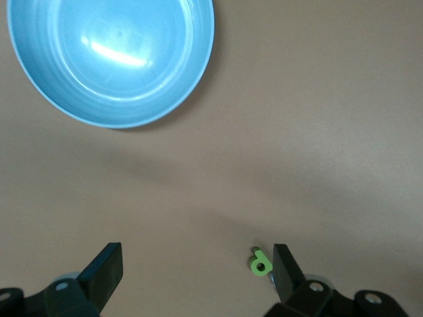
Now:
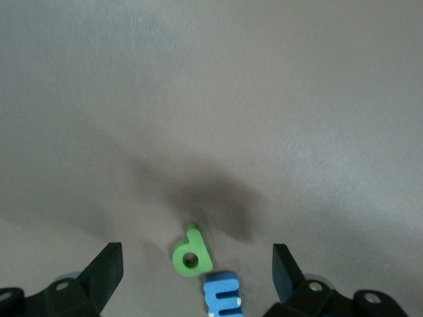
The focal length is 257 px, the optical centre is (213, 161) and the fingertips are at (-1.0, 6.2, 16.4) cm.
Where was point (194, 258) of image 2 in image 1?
[262, 265]
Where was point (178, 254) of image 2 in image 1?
[253, 265]
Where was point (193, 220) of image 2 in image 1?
[255, 246]
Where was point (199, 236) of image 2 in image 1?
[261, 253]
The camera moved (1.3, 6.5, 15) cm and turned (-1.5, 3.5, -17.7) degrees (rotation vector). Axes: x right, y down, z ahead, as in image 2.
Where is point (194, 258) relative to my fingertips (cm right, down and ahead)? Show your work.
Match in image 1: (262, 265)
Lens distortion: small
Without the rotation = (262, 265) rotated by (1.5, -3.5, 17.7) degrees = (213, 264)
Disparity in x = 213 - 194 = 19 px
Pixels from centre = 213 - 213 = 0 px
Depth = (focal length * move right - pixels from centre * move ahead) / disparity = (257 * 1.3 - 0 * 15) / 19 = (334.1 - 0) / 19 = 334.1 / 19 = 17.6 cm
Right of the camera = (x - centre x) * depth / focal length = (194 - 213) * 17.6 / 257 = -1.3 cm
Down from the camera = (y - centre y) * depth / focal length = (258 - 161) * 17.6 / 257 = 6.6 cm
From the fingertips = (right, down, depth) - fingertips = (-1.3, 6.6, 17.6) - (-1.0, 6.2, 16.4) = (-0.3, 0.4, 1.2) cm
Between the fingers? maybe
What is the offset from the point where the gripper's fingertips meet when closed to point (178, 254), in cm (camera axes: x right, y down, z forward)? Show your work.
Match in image 1: (253, 265)
Lens distortion: small
Without the rotation = (253, 265) rotated by (1.5, -3.5, 17.7) degrees = (205, 262)
Disparity in x = 205 - 178 = 27 px
Pixels from centre = 205 - 213 = -8 px
Depth = (focal length * move right - pixels from centre * move ahead) / disparity = (257 * 1.3 - (-8) * 15) / 27 = (334.1 - (-120)) / 27 = 454.1 / 27 = 16.8 cm
Right of the camera = (x - centre x) * depth / focal length = (178 - 213) * 16.8 / 257 = -2.3 cm
Down from the camera = (y - centre y) * depth / focal length = (254 - 161) * 16.8 / 257 = 6.1 cm
From the fingertips = (right, down, depth) - fingertips = (-2.3, 6.1, 16.8) - (-1.0, 6.2, 16.4) = (-1.3, -0.1, 0.4) cm
Between the fingers? yes
